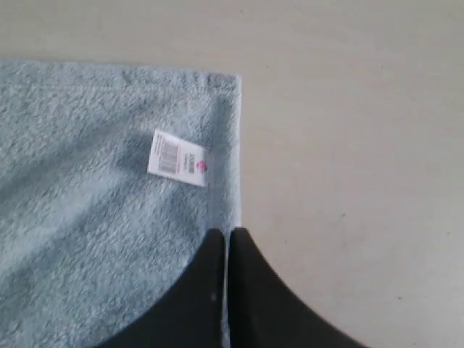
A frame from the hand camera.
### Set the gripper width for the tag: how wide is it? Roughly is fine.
38 mm

